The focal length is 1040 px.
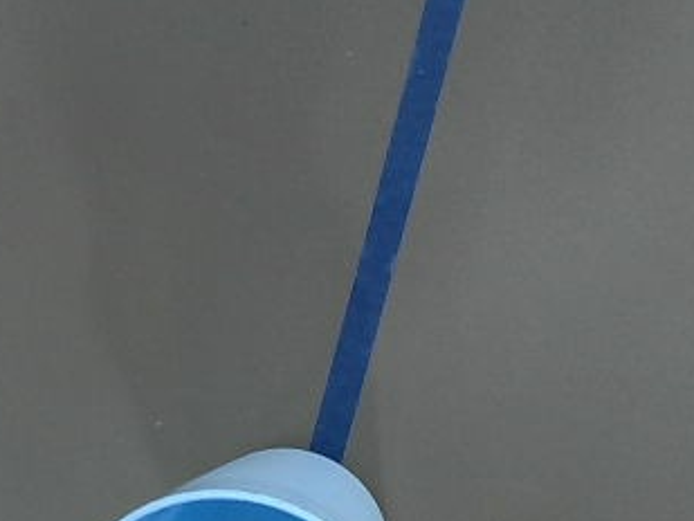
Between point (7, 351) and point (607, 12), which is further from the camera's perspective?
point (7, 351)

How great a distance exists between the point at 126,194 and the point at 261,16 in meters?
0.061

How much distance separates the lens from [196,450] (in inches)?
11.53

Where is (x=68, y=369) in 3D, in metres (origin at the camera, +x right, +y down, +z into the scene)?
(-0.081, 0.031, 0.295)

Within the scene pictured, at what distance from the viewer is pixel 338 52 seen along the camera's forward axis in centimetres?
28.2

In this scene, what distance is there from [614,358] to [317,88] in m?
0.108

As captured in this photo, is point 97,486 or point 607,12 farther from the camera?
point 97,486

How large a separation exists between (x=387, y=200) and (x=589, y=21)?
6.9 centimetres

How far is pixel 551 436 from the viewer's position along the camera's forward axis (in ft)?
0.930

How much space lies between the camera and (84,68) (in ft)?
0.948

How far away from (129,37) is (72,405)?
106 millimetres

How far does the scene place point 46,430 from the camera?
0.973ft

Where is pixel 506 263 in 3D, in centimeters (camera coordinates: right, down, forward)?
(4.3, 0.1, 28.2)

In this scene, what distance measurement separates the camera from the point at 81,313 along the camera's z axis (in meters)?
0.293

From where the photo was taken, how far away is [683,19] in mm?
274

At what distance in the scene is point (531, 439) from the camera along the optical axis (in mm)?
284

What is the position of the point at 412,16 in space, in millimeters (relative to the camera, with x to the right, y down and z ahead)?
(17, -64, 280)

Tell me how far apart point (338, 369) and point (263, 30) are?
0.311 ft

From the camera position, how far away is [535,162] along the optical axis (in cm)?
27.9

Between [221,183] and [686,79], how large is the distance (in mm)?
125
